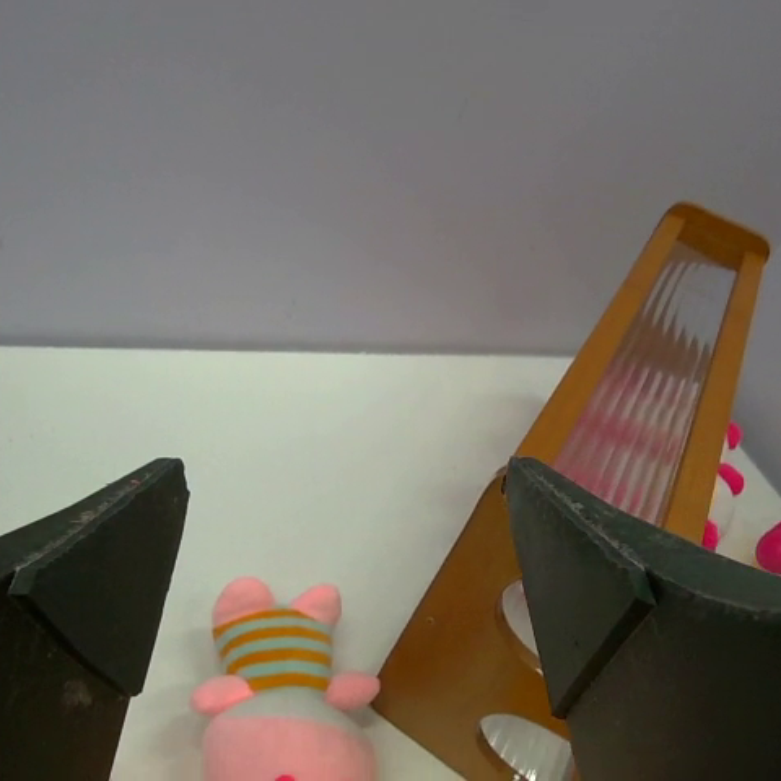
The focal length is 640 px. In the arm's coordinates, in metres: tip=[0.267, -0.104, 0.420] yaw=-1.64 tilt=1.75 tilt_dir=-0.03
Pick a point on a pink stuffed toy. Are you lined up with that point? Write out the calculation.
Pink stuffed toy: at (280, 728)
Where the gripper would land, going straight down: below the image
Offset right in the image ≈ 0.023 m
Offset up in the image ≈ 0.067 m
Image right, in the arm's axes = (cos(yaw), sin(yaw)) = (cos(-1.64), sin(-1.64)) = (-0.069, -0.998)
Image up, in the arm's axes = (-sin(yaw), cos(yaw)) = (0.998, -0.069)
Move = offset right × image right + offset up × image up = 0.023 × (-0.069, -0.998) + 0.067 × (0.998, -0.069) = (0.065, -0.028) m
New position = tip + move = (0.267, -0.104) + (0.065, -0.028) = (0.332, -0.132) m
Distance to move = √(0.065² + (-0.028)²) = 0.071 m
Lined up (within 0.02 m)? 0.071 ≥ 0.02, so no
